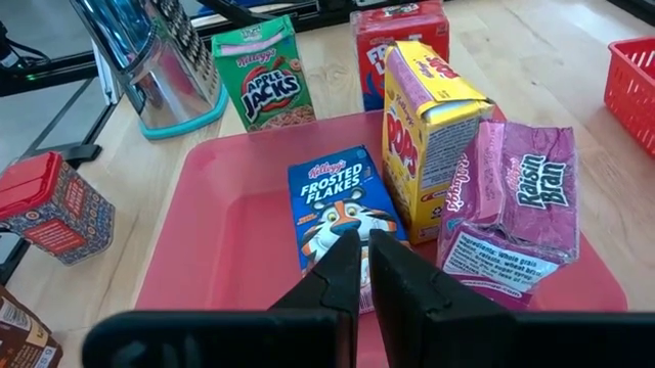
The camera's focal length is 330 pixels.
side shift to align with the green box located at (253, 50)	7.6 centimeters to the left
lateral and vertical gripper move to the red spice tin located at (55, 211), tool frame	23.5 centimeters to the left; 5.8 centimeters down
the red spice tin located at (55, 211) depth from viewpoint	26.9 centimeters
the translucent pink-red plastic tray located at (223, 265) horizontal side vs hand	Left
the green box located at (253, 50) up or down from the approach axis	Up
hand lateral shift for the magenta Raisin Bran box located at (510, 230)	5.7 centimeters to the right
